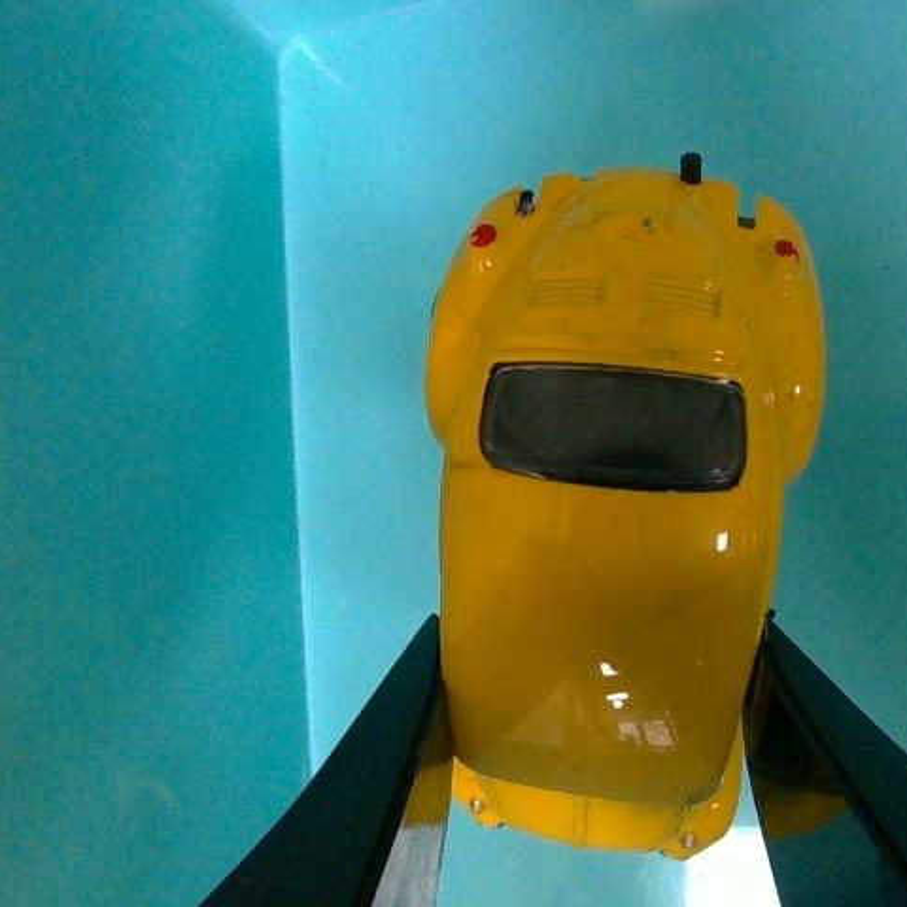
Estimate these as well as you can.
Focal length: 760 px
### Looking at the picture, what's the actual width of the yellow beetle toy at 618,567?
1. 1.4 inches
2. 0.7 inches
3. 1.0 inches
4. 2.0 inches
1

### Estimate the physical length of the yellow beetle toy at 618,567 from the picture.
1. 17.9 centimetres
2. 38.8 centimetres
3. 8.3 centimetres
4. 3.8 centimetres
3

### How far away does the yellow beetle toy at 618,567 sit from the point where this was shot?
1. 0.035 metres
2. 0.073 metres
2

